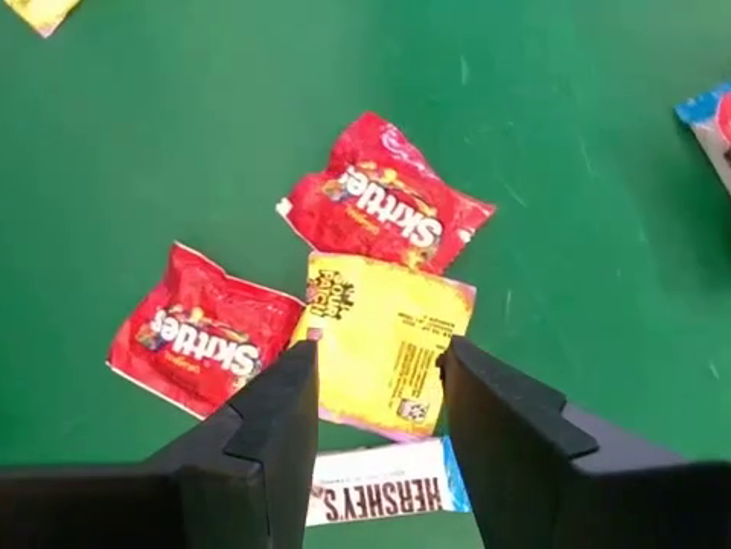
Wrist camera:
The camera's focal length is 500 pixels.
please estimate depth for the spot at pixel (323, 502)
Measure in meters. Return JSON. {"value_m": 0.216}
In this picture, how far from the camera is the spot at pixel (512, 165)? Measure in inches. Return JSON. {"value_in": 9.5}
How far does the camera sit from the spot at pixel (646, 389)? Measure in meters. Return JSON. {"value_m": 0.219}
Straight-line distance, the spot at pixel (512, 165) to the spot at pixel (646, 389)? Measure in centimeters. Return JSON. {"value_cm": 11.6}
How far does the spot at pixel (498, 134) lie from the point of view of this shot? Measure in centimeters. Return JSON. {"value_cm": 24.4}
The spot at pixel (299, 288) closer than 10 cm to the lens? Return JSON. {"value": false}
